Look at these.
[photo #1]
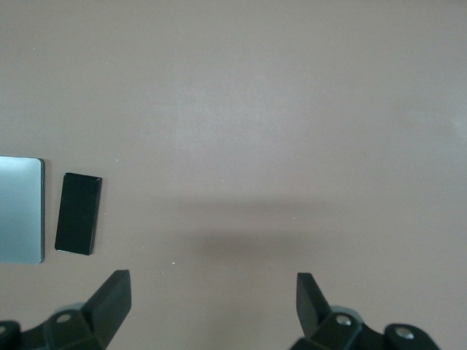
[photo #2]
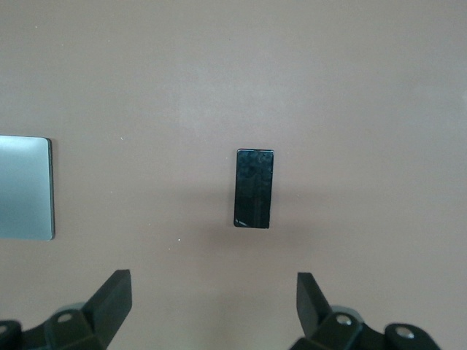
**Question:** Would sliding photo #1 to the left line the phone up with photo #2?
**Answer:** no

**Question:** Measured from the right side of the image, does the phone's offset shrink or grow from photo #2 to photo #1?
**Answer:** grow

